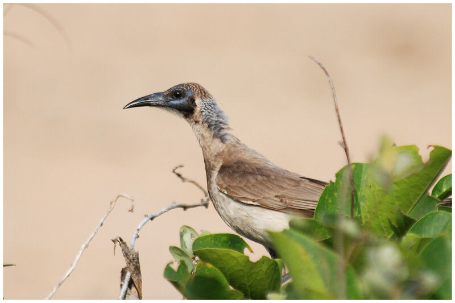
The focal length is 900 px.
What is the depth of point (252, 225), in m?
0.690
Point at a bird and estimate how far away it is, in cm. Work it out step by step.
Location: (238, 168)
Edges: (166, 91), (287, 226)
Size in the image = sqrt((287 - 166)^2 + (226 - 91)^2) = 181 px
Real size: about 14.5 cm
Distance from the camera = focal length * real size / size in the image = 900 * 14.5 / 181 = 72.1 cm
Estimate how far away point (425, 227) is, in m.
0.427
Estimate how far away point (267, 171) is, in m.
0.731
